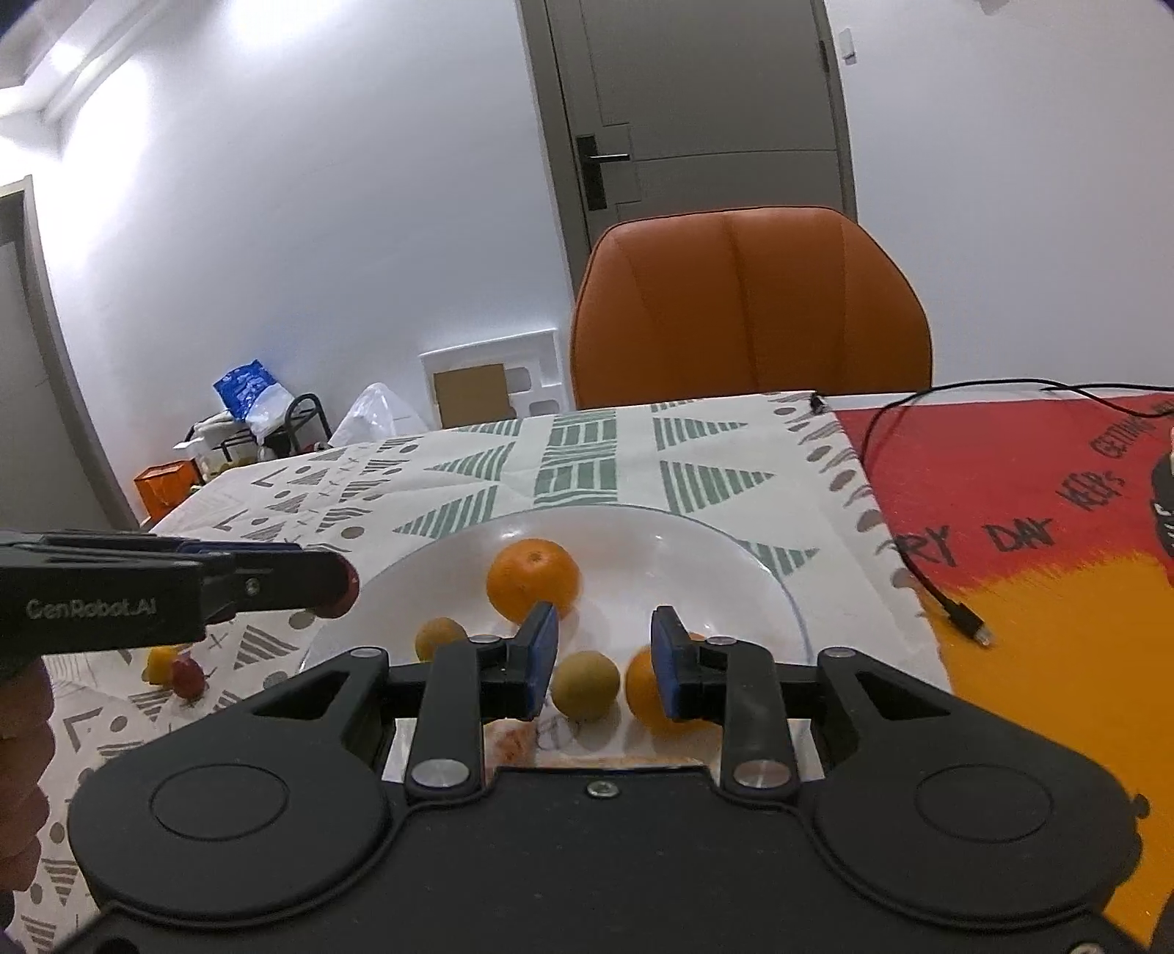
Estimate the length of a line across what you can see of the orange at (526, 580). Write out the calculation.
True size ≈ 4.5 cm
Opposite edges: (485, 587), (580, 572)
Size in pixels = √((580 − 485)² + (587 − 572)²) = 96 px
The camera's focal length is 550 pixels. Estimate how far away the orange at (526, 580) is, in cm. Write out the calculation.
Distance from the camera = focal length × true size / size in pixels = 550 × 4.5 / 96 = 25.8 cm
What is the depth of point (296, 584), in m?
0.13
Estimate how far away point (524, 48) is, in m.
1.22
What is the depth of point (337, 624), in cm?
22.7
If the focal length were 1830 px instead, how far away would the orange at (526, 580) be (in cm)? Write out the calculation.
Distance from the camera = focal length × true size / size in pixels = 1830 × 4.5 / 96 = 85.8 cm
